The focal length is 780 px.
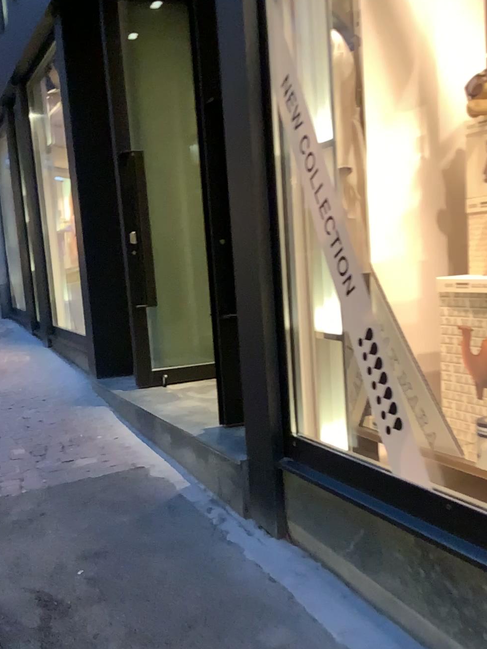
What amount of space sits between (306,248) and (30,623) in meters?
1.57

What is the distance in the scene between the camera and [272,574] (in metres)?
2.71

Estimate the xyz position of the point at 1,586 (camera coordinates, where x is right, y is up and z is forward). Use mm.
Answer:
(-858, -926, 2733)

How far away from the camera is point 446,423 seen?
9.69ft

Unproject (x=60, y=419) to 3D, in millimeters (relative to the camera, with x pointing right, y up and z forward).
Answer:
(-1150, -596, 4911)

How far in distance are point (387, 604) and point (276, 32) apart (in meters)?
1.96

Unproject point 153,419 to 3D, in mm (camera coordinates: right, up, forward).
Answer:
(-501, -528, 4352)

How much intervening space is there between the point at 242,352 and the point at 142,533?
33.4 inches

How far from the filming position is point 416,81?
10.6 feet

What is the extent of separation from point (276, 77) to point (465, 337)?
1167mm

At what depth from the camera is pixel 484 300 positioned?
285 centimetres

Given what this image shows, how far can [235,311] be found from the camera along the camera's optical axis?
312cm

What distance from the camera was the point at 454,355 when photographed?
302 centimetres

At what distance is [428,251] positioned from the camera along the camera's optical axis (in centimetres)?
326

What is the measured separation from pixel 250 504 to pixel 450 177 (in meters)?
1.55

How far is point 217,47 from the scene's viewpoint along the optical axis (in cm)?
324

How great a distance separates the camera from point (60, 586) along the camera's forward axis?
2.71 meters
